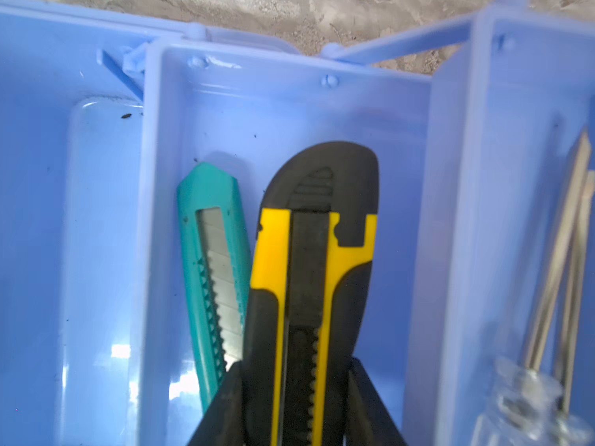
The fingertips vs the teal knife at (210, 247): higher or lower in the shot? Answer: Lower
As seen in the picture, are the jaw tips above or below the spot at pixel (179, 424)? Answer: Above
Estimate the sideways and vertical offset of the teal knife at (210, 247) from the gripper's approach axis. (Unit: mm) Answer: Left: 28 millimeters / up: 36 millimeters
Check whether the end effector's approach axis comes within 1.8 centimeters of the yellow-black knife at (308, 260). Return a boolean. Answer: False
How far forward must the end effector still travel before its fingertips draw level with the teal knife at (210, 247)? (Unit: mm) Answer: 24 millimeters
